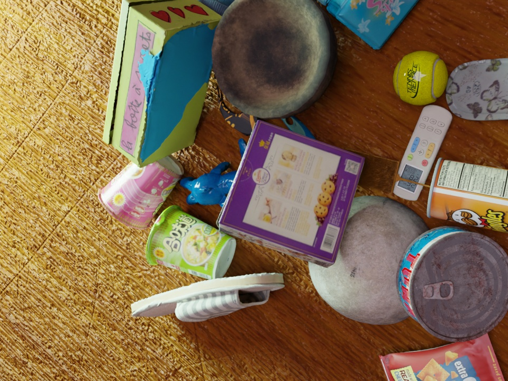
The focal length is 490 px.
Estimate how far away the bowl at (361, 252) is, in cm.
63.6
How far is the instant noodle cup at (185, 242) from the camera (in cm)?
73.6
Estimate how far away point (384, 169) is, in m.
0.628
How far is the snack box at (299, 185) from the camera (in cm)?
60.2
